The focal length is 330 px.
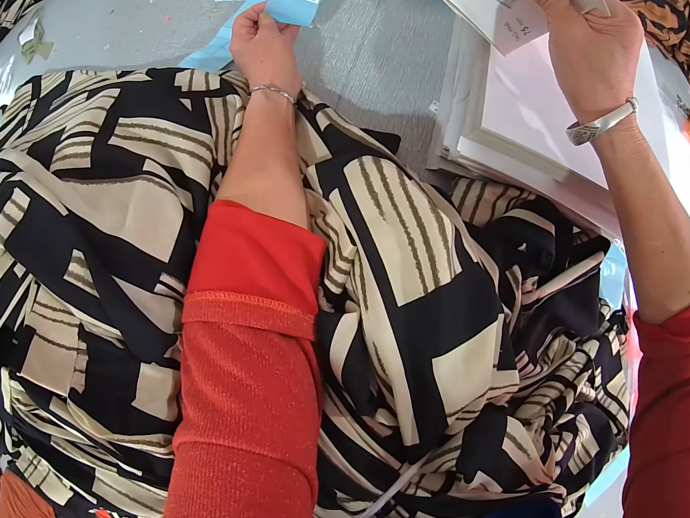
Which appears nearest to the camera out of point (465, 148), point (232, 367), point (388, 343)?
point (232, 367)

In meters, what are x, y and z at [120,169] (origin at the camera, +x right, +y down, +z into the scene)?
(-0.187, -0.078, 0.223)

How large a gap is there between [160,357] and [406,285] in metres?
0.176

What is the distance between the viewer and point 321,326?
242mm

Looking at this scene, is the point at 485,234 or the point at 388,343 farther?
the point at 485,234

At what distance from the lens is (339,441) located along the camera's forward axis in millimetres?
227

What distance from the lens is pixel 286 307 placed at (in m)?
0.215

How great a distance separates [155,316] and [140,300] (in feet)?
0.055

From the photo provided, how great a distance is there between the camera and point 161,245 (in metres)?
0.210

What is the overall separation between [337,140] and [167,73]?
19.6 cm

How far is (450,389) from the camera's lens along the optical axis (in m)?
0.190

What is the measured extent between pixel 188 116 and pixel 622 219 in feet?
1.174

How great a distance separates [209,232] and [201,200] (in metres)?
0.041

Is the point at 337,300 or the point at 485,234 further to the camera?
the point at 485,234

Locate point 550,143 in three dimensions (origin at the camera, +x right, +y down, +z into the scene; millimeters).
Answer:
(161, -94, 213)

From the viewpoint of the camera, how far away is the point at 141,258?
0.645 feet

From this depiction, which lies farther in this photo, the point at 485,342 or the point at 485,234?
the point at 485,234

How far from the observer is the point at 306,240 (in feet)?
0.776

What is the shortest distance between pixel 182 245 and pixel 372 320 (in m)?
0.147

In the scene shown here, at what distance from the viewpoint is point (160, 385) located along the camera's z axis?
0.192 m

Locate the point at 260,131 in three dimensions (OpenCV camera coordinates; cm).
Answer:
(-6.9, -10.6, 25.3)

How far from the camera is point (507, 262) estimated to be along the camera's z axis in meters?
0.259

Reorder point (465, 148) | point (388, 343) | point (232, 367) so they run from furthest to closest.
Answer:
point (465, 148) > point (388, 343) > point (232, 367)
